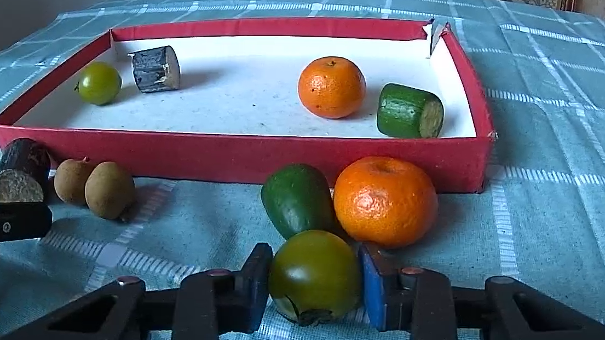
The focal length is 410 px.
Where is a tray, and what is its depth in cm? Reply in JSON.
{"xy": [225, 113], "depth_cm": 27.1}
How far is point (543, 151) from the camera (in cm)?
23.2
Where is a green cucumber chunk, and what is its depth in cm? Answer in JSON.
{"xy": [411, 113], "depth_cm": 22.3}
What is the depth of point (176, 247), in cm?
17.5
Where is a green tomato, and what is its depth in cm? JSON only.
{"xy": [313, 283], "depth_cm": 11.9}
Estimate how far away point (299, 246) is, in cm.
12.6
